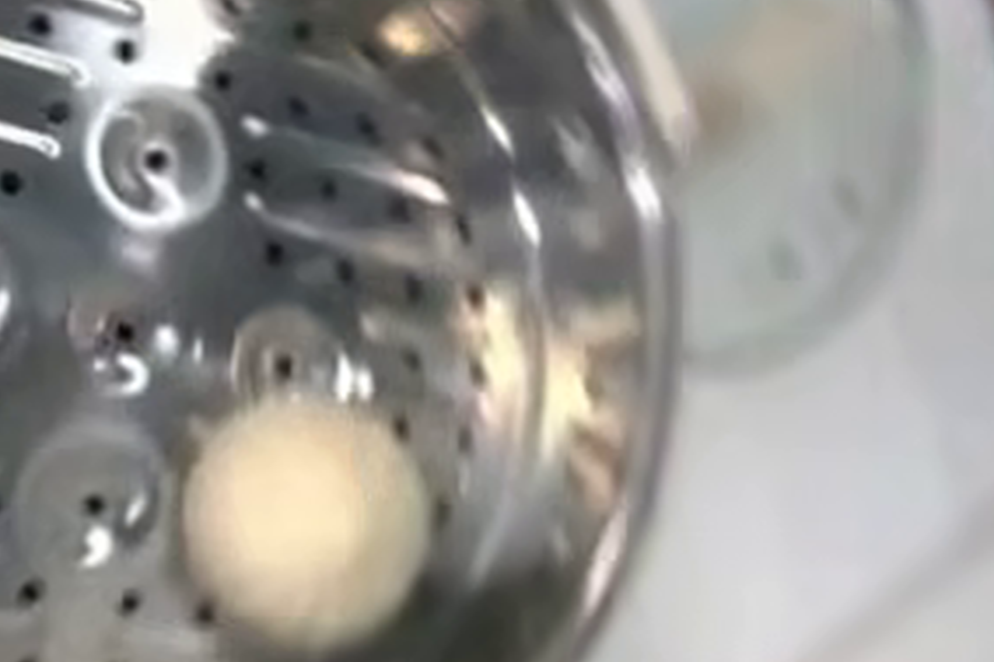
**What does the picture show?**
A pale, round, cream-coloured object sits in a shiny metal bowl dotted with small holes, with a clear round dish or lid partly visible beside it.

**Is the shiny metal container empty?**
No, something is in it

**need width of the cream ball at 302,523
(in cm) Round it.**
I'd put it at 7 centimetres.

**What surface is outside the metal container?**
There is a smooth white or pale grey surface.

